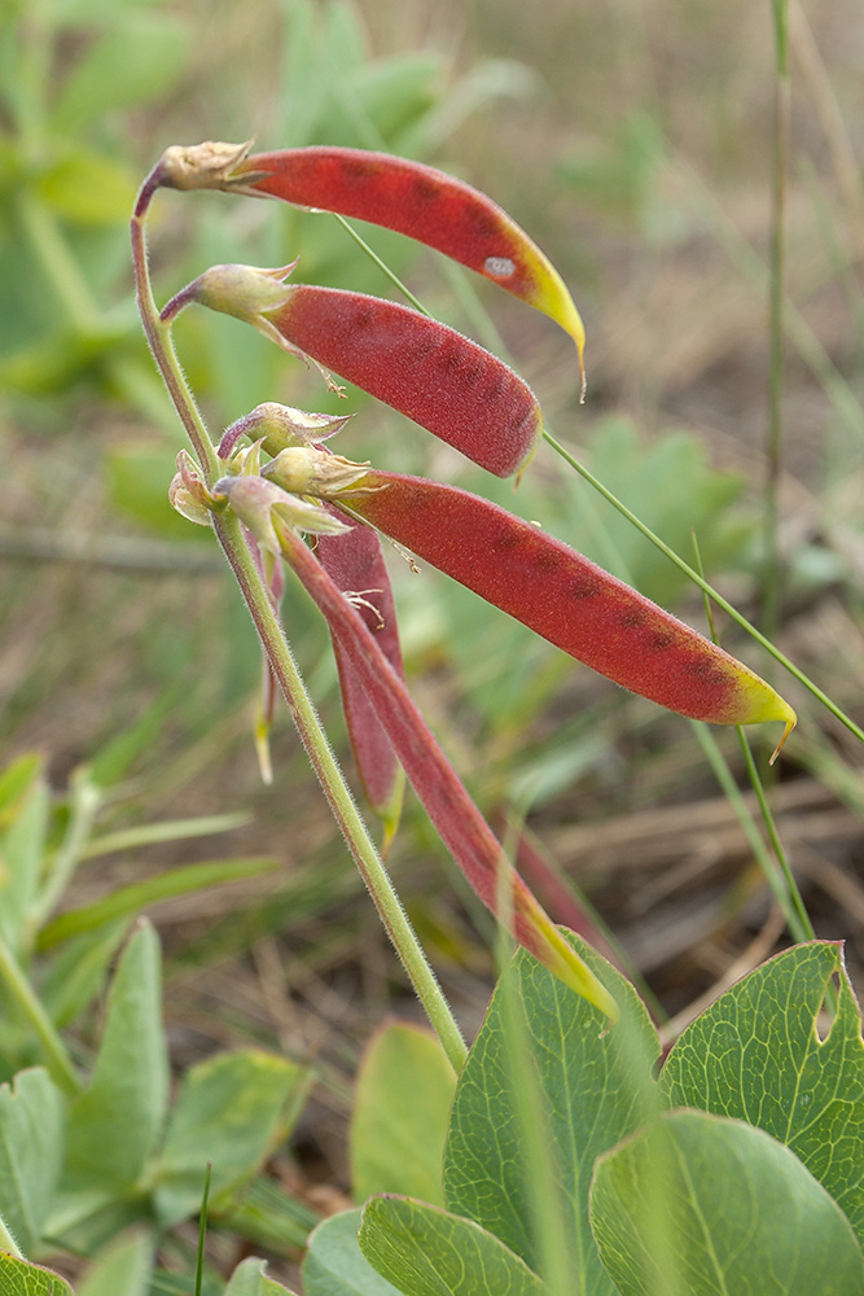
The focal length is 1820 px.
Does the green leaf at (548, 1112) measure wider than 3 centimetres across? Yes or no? No.
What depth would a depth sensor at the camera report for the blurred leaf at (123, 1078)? 23.0 centimetres.
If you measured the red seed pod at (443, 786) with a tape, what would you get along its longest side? 5.2 centimetres.
